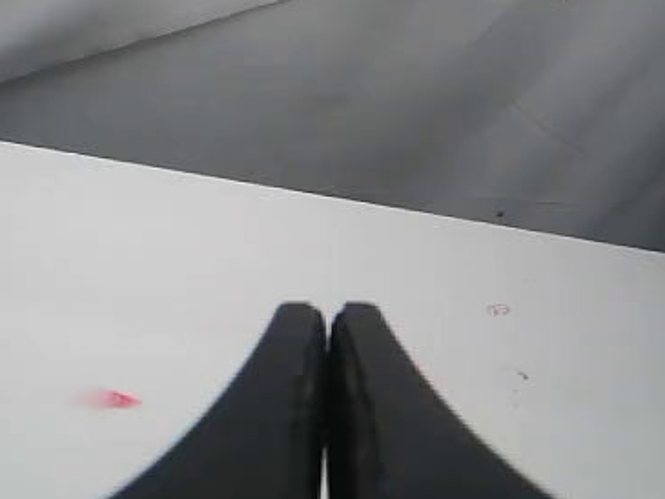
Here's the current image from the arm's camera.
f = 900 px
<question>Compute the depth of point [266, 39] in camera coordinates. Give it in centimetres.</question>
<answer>96.9 centimetres</answer>
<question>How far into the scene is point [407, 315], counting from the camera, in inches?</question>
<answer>22.5 inches</answer>
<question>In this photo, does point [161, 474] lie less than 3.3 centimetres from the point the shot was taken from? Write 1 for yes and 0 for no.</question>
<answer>0</answer>
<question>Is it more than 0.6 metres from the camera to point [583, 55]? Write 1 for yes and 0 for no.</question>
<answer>1</answer>
